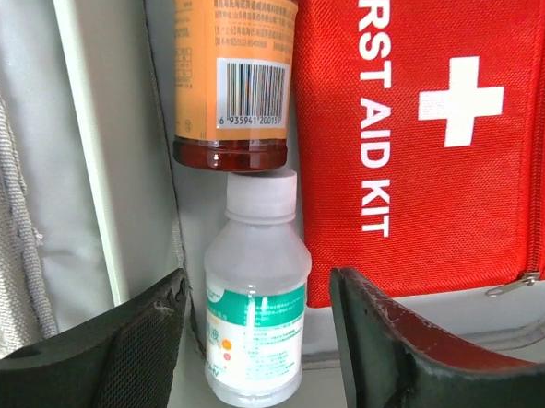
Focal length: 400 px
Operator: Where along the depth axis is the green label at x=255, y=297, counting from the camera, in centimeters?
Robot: 15.6 centimeters
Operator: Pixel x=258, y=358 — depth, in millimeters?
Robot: 162 millimeters
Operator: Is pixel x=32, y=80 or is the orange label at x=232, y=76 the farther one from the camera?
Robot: the orange label at x=232, y=76
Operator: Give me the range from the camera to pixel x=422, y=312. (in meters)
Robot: 0.209 meters
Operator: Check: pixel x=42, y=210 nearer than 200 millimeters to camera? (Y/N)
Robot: Y
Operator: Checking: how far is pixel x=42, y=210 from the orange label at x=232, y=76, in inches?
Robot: 2.8 inches
